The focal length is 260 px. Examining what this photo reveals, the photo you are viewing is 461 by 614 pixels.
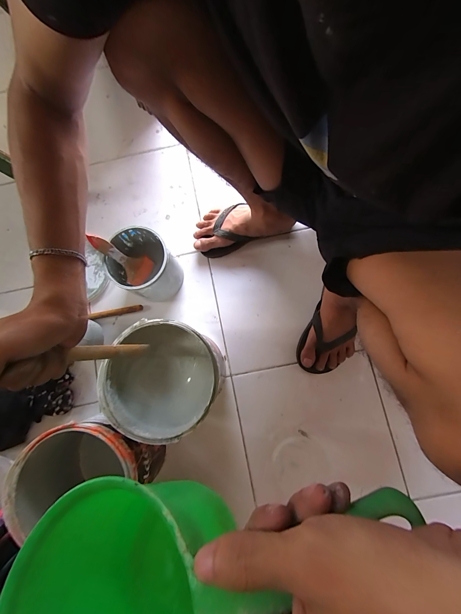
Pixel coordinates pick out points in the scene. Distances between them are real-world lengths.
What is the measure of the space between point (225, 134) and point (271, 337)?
0.392m

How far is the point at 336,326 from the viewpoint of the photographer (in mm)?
498

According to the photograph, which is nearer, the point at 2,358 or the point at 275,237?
the point at 2,358

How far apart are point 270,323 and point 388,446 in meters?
0.344

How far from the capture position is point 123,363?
435 mm

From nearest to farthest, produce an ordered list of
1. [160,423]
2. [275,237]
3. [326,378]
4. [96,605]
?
[96,605], [160,423], [326,378], [275,237]

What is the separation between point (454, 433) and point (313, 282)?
1.379 ft

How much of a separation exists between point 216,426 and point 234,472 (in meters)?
0.099

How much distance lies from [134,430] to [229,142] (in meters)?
0.423

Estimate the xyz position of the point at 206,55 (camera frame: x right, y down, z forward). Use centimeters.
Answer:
(-2.0, -21.2, 21.5)

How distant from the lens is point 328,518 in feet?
0.376

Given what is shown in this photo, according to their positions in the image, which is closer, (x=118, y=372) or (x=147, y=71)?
(x=147, y=71)

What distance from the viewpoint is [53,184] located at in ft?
0.870

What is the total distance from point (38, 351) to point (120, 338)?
16.5 centimetres

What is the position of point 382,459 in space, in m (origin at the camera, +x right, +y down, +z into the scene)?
(0.305, 0.306, 0.512)

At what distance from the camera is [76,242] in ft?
0.900

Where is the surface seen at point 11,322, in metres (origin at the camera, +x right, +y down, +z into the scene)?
(-0.188, 0.013, 0.219)

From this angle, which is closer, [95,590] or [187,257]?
[95,590]

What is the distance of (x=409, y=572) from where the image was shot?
0.092 metres

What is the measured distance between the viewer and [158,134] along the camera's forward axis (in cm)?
65.2

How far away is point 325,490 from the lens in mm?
133

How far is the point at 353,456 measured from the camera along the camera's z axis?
1.691 feet

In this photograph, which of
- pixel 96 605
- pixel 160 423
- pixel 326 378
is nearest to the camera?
pixel 96 605
